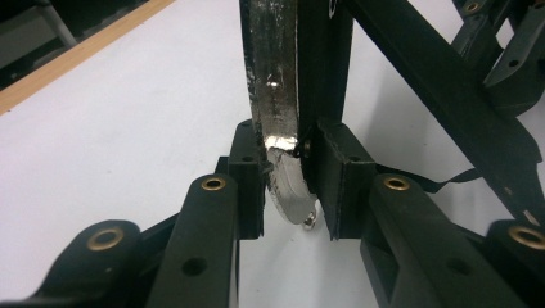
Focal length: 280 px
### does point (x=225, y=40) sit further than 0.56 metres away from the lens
No

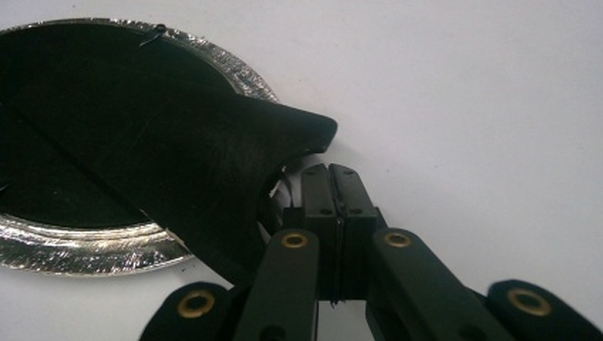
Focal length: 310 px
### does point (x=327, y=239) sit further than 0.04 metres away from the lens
Yes

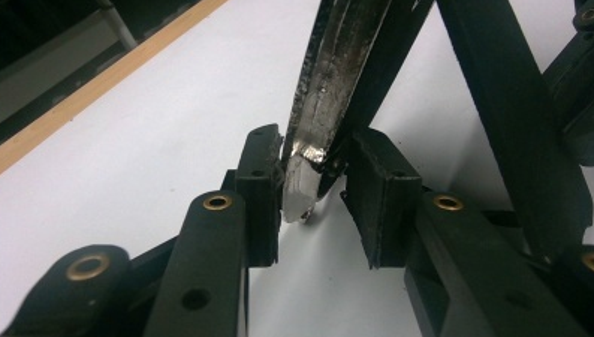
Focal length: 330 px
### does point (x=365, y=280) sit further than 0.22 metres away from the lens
No

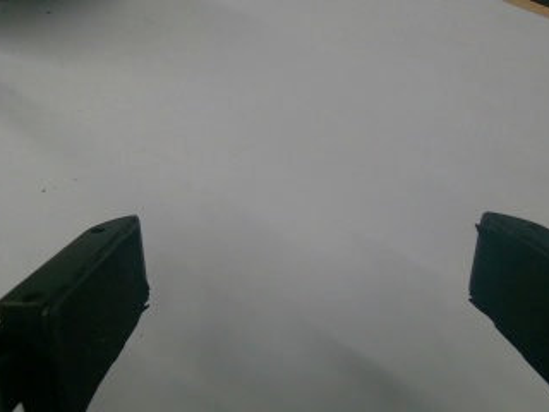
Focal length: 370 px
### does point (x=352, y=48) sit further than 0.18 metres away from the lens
Yes

